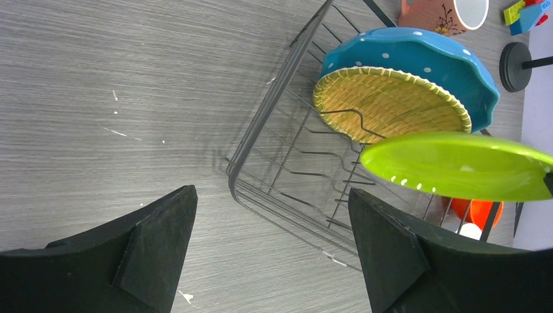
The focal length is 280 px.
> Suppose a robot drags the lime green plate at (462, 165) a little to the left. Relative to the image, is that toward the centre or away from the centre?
Toward the centre
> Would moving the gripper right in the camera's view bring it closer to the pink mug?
Yes
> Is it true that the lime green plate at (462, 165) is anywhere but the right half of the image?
No
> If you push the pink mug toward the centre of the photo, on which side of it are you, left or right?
Right
